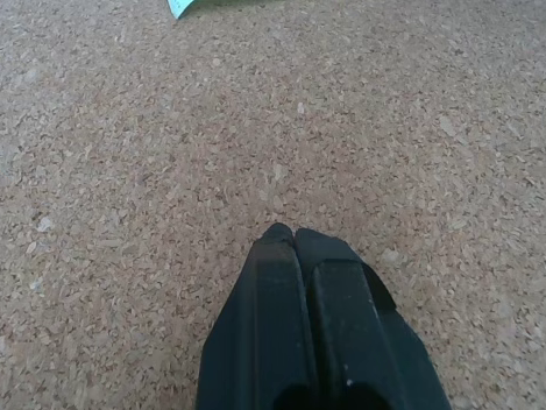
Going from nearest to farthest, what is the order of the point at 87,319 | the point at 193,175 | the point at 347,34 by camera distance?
1. the point at 87,319
2. the point at 193,175
3. the point at 347,34

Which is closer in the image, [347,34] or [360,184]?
[360,184]

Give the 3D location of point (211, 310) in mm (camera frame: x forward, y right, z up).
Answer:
(97, -13, -22)

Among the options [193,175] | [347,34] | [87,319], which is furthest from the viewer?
[347,34]

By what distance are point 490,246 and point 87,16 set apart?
0.513ft

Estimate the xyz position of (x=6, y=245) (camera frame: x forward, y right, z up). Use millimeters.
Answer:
(109, -65, -10)

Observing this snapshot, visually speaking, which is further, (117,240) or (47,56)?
(47,56)

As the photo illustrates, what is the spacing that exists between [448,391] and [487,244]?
0.116 feet

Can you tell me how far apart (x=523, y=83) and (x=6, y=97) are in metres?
0.159

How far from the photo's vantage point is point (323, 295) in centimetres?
7.2

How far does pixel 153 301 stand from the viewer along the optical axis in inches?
3.89

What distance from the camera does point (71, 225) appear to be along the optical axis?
0.366ft

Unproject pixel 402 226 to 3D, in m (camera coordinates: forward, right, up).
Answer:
(0.108, 0.030, -0.005)

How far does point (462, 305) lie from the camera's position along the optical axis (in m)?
0.096

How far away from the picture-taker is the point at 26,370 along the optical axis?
9.1 cm

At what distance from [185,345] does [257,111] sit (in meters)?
0.070

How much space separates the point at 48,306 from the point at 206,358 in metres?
0.046

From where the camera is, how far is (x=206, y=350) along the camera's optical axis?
7.6cm

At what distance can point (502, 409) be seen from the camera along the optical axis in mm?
84

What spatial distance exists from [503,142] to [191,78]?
92 millimetres

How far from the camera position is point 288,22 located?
0.524ft

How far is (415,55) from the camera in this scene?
14.6cm

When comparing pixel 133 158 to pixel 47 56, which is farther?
pixel 47 56
